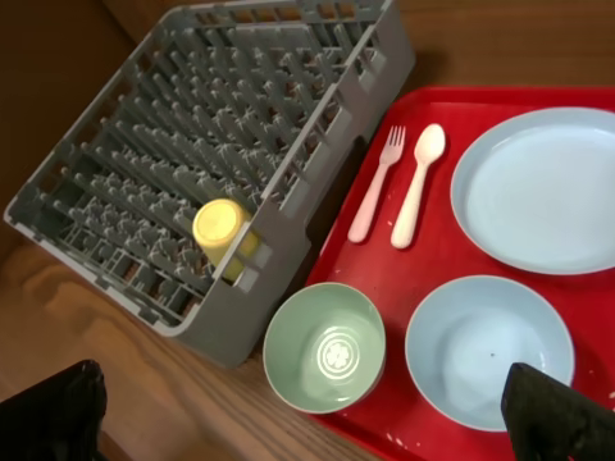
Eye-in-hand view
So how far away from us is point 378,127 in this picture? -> Around 532 millimetres.
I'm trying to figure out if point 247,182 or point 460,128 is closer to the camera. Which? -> Point 460,128.
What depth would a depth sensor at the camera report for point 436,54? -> Around 563 millimetres.
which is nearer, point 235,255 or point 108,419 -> Point 235,255.
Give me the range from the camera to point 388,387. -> Around 377 millimetres.
